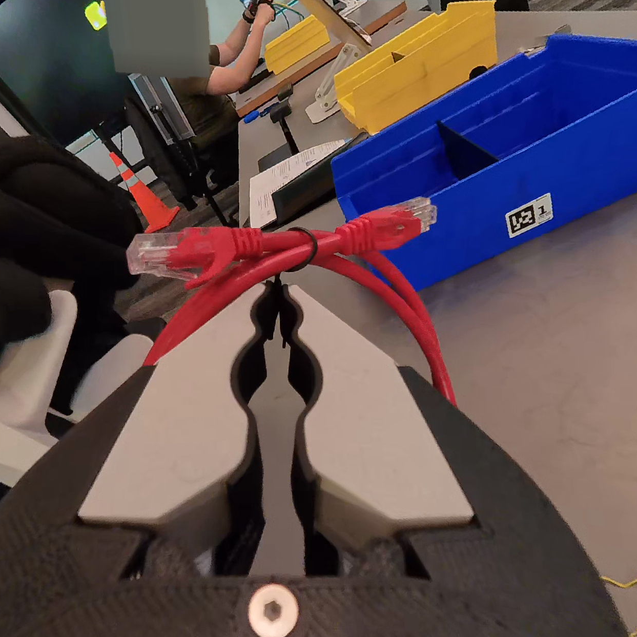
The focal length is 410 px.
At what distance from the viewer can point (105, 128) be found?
336.7 centimetres

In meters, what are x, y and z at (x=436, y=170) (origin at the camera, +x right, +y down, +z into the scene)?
(0.150, -0.193, 0.567)

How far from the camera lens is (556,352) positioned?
33.4cm

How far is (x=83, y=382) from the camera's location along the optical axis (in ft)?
0.557

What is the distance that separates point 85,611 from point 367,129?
940 mm

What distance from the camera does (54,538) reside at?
0.056 meters

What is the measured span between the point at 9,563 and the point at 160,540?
0.066ft

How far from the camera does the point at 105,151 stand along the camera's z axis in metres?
4.602

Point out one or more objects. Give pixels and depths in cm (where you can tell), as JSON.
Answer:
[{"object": "grey table", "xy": [559, 420], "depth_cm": 29.6}, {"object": "blue bin", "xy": [533, 154], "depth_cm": 36.4}, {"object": "yellow bin", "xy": [415, 64], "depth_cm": 81.3}, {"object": "black tie", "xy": [313, 247]}, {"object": "coiled red ethernet cord", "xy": [389, 287]}]

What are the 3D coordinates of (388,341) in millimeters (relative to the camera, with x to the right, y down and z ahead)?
(65, 24, 417)

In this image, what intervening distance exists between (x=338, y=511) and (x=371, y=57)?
1107 mm

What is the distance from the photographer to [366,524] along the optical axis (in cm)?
6.6

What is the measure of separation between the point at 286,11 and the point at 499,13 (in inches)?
141.45

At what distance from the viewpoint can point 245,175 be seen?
1.130 meters

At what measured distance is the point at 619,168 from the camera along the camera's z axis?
0.395 metres
